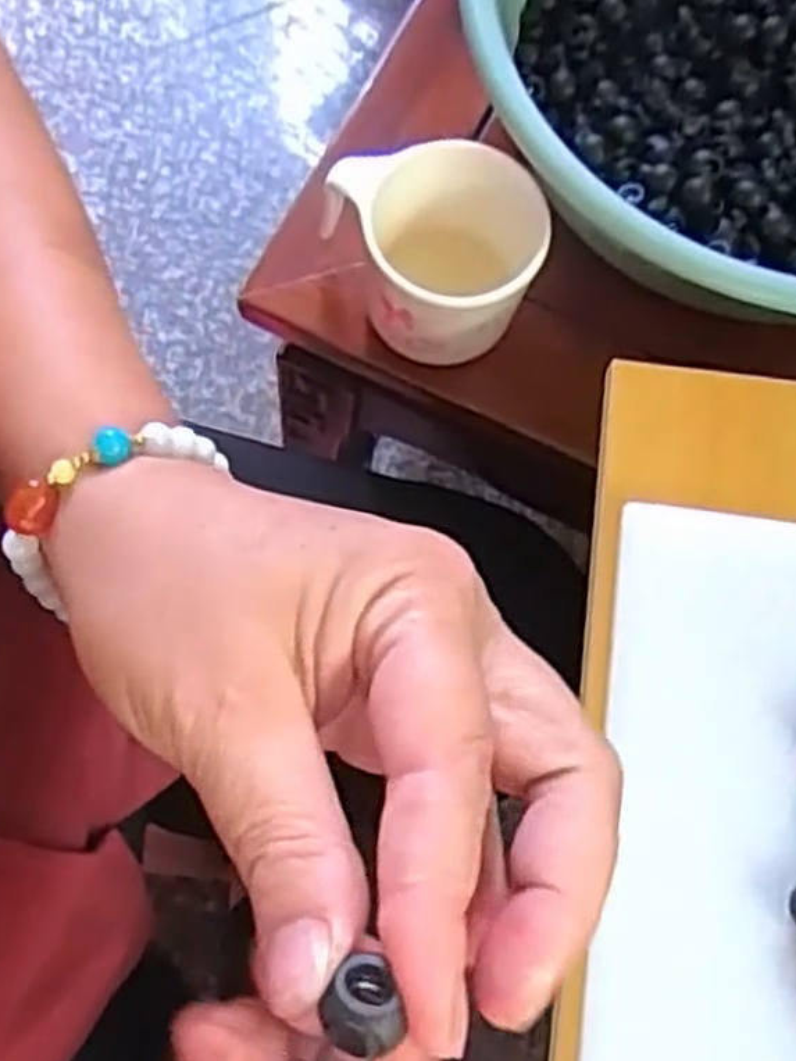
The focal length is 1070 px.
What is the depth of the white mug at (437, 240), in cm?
47.8
